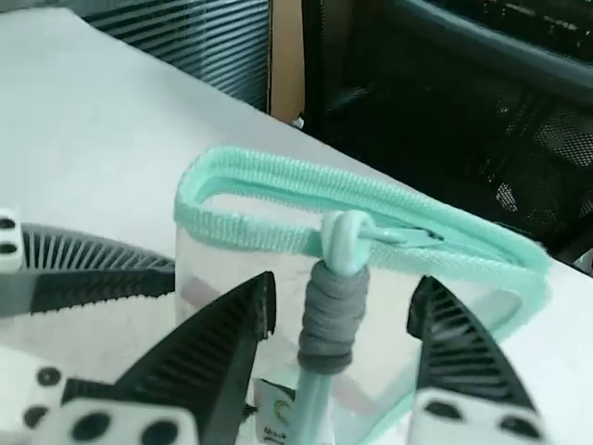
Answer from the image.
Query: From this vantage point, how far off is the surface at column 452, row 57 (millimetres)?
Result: 416 mm
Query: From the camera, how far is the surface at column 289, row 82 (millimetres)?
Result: 1193 mm
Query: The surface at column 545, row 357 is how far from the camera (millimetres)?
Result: 369 mm
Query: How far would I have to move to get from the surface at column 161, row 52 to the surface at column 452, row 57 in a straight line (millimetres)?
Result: 695 mm
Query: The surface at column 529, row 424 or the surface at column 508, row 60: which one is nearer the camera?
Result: The surface at column 529, row 424
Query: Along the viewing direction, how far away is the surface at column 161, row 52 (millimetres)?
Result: 901 mm
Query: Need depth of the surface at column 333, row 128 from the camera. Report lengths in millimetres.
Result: 646 mm
